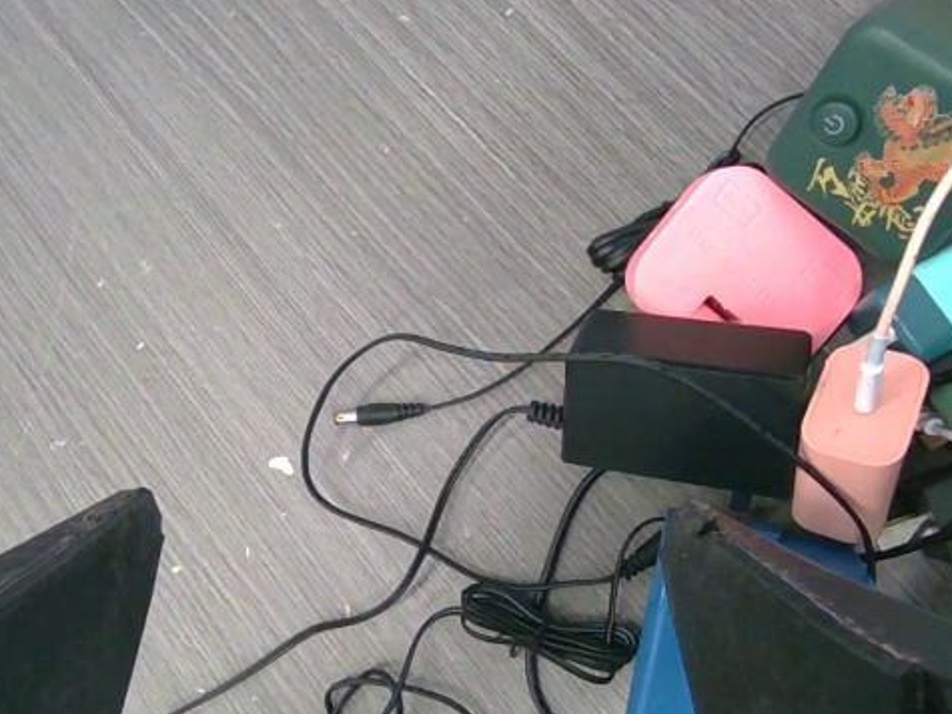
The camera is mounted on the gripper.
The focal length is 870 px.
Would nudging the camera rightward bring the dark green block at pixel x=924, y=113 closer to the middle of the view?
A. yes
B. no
A
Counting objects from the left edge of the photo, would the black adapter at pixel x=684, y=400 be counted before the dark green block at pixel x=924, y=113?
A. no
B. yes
B
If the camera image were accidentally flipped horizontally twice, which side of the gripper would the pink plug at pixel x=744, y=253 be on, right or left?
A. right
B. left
A
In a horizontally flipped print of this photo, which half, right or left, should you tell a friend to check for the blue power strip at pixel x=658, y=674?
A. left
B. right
A
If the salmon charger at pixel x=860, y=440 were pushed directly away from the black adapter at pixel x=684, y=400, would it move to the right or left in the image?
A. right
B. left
A
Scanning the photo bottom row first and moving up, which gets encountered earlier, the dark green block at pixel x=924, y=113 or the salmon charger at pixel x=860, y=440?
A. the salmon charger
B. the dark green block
A
